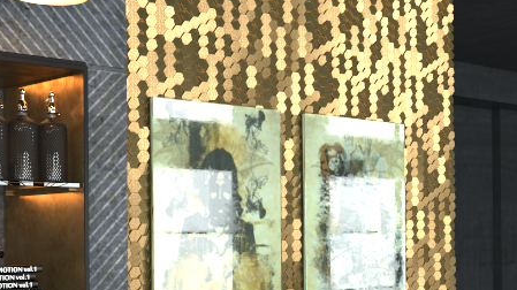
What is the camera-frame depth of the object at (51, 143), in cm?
382.7
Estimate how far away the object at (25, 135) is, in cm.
374.4
